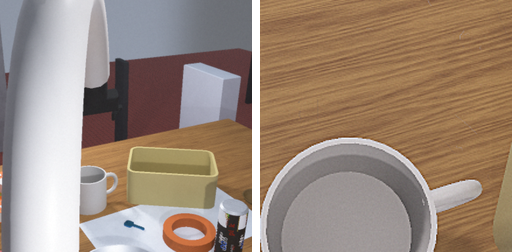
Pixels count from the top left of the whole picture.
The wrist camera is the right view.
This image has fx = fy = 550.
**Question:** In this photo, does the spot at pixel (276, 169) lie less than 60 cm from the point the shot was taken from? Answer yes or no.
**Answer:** Yes

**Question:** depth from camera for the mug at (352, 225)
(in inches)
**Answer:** 14 in

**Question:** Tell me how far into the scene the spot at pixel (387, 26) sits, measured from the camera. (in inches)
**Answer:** 16 in

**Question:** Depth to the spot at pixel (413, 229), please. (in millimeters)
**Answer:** 349 mm

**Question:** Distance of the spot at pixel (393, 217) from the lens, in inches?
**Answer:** 14 in

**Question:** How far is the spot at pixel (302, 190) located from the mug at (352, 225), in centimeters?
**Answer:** 4 cm

